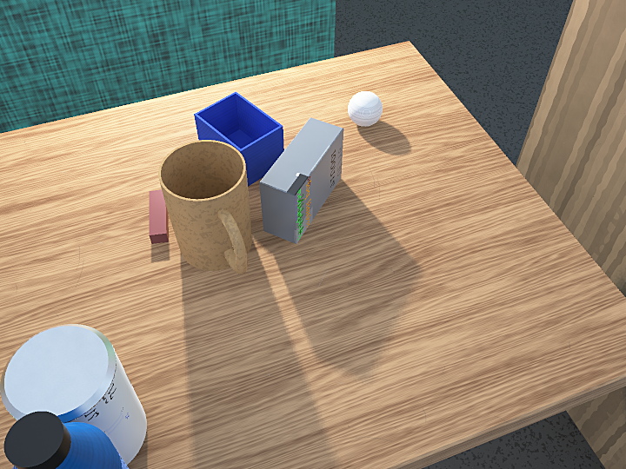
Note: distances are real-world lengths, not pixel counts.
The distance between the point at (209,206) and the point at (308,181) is 10.4 cm.
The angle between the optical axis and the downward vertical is 40 deg.
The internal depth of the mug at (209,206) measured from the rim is 9.3 cm.
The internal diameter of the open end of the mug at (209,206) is 7.1 cm.
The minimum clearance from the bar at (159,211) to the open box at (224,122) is 6.8 cm.
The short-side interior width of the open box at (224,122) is 5.2 cm.
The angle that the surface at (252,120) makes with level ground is 90 deg.
